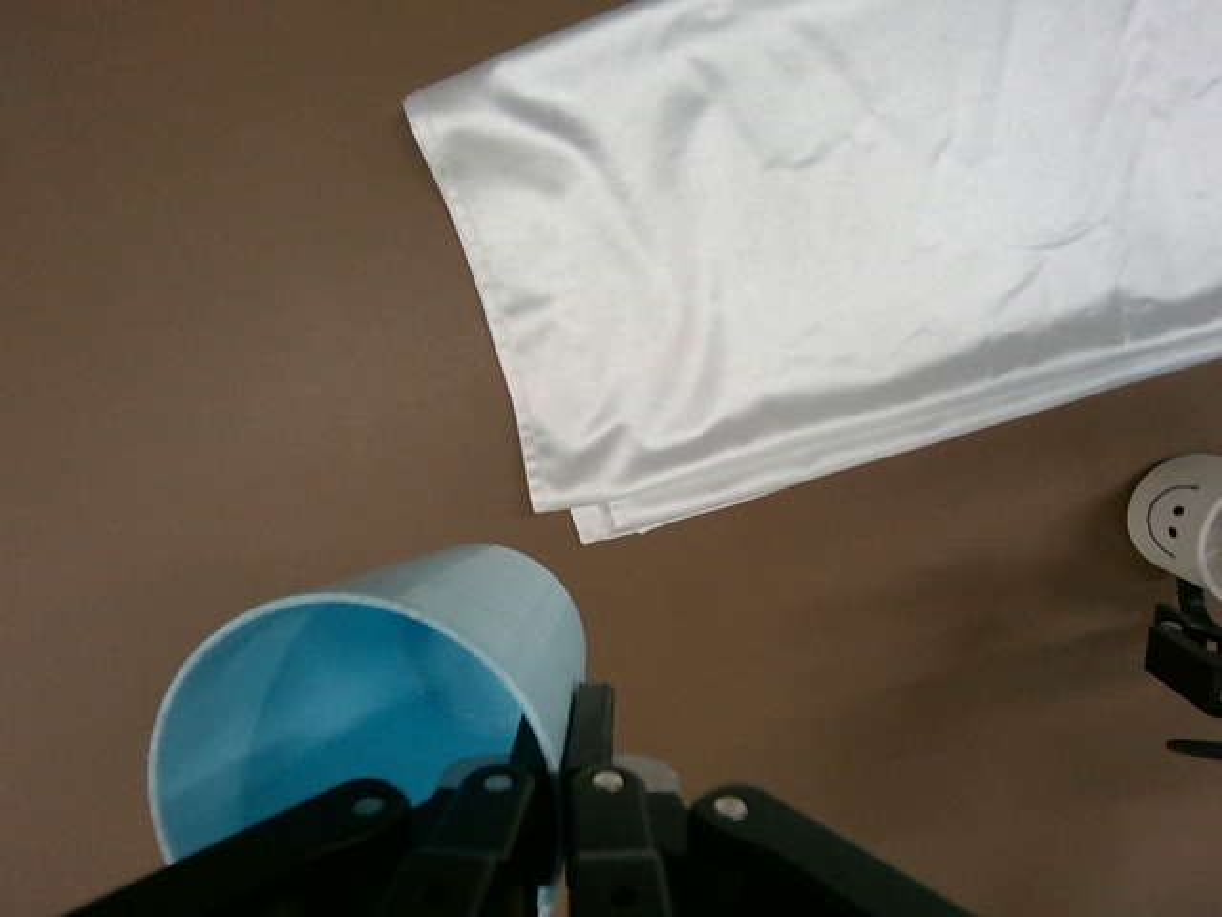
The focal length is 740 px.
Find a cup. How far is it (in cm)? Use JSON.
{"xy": [1177, 497], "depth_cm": 49.2}
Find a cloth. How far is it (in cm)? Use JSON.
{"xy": [787, 243], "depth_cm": 52.1}
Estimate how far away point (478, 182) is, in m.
0.53
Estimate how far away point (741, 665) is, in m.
0.58
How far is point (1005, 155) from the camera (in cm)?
49.9
